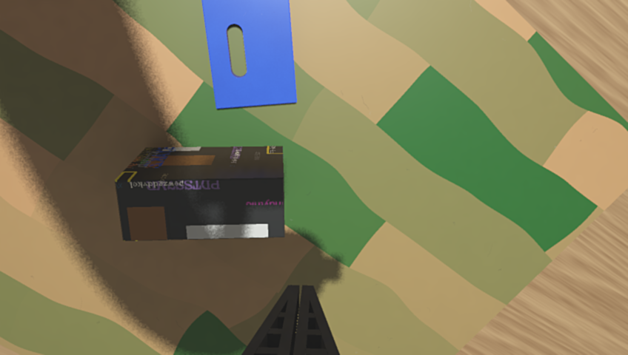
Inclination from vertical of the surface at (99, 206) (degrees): 90 deg
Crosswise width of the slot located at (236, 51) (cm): 1.1 cm
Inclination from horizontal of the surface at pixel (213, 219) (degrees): 0 deg
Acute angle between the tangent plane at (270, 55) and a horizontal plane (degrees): 0 deg
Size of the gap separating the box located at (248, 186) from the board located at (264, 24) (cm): 2.9 cm
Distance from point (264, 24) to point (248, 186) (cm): 10.9 cm
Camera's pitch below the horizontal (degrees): 70 deg
